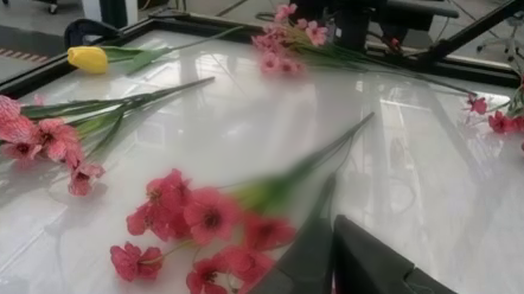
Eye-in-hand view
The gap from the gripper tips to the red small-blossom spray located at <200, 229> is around 156 millimetres.
